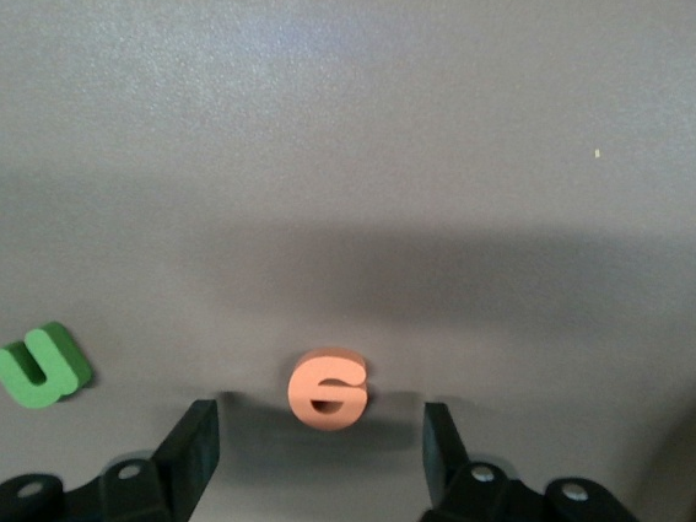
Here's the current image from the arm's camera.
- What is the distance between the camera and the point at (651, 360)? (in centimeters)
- I'd estimate 15.4cm.
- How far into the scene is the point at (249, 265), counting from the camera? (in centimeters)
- It's about 15.2cm away.
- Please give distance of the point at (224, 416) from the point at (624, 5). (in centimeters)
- Approximately 17.9cm.
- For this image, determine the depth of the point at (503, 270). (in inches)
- Estimated at 5.9in.
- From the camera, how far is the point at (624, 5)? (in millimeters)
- Depth: 133mm.
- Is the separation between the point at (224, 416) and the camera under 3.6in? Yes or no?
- no
